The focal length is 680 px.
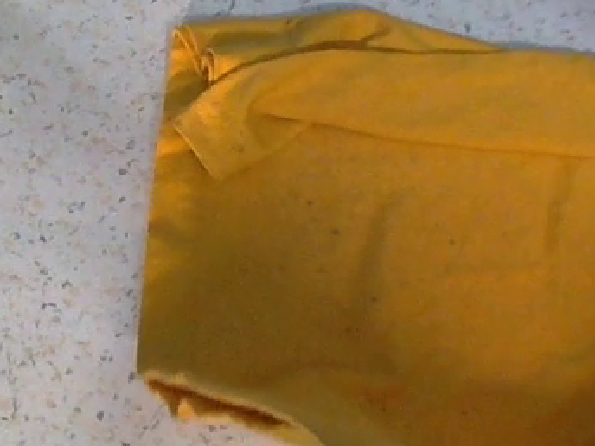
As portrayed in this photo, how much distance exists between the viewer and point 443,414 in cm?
28.0

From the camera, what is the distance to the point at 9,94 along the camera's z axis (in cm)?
27.6

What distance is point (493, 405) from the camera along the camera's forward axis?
285 millimetres

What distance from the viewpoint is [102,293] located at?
10.61 inches

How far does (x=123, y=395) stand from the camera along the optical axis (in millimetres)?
264

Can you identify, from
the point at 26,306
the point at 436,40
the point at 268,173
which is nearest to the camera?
the point at 26,306

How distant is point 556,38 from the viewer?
0.325 m

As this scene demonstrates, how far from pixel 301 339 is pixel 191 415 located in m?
0.053

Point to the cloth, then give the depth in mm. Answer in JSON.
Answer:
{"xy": [490, 299], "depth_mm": 293}

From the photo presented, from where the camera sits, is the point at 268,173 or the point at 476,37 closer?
the point at 268,173

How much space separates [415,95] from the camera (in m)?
0.298

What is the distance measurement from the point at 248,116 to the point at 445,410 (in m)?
0.148

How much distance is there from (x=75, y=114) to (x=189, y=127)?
49 mm

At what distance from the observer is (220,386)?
0.262 meters

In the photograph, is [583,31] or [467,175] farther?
[583,31]

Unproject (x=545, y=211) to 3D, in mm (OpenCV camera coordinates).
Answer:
(115, -5, 306)

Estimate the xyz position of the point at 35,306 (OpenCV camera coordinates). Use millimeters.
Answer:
(-100, 33, 264)

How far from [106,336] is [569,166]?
0.220 meters
